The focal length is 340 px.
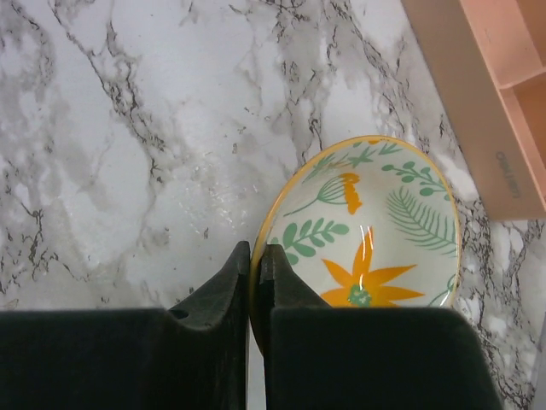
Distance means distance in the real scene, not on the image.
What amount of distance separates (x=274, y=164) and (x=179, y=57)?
8.6 centimetres

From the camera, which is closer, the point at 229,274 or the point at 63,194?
the point at 229,274

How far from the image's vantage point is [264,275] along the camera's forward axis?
4.03 inches

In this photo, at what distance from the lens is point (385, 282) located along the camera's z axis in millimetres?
189

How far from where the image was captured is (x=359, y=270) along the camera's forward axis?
189 mm

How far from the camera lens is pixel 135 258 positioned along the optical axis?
0.19 m

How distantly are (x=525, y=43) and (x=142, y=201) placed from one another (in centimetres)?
26.3

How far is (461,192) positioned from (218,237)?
0.556ft

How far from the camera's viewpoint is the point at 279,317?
0.04m

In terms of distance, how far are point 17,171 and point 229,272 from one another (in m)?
0.15

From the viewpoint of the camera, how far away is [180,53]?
7.99 inches

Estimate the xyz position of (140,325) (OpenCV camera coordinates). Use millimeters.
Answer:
(-13, 12, 33)

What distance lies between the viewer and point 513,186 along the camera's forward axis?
0.685 feet

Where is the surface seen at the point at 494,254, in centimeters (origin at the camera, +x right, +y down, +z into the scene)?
(15.4, 3.4, 23.2)

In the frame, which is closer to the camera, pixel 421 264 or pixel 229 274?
pixel 229 274

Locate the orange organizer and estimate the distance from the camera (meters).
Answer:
[486,102], 0.206 meters

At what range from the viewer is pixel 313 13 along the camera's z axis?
8.82 inches

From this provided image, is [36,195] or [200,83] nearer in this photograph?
[36,195]

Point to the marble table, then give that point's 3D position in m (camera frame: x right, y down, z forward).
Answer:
(129, 128), at (-0.084, -0.045, 0.192)
